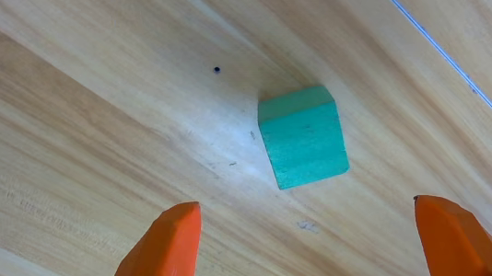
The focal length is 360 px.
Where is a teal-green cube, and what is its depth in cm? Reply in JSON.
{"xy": [298, 122], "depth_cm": 18.1}
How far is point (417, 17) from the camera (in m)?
0.199
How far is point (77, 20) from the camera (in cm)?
18.9
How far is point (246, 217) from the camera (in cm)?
25.3
